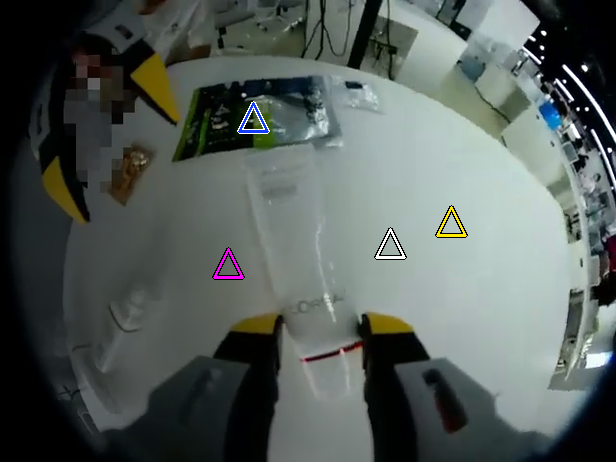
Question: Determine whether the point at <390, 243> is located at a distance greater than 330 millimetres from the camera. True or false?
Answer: false

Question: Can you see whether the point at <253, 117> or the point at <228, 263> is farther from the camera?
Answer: point at <253, 117>

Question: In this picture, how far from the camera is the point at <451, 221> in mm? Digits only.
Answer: 168

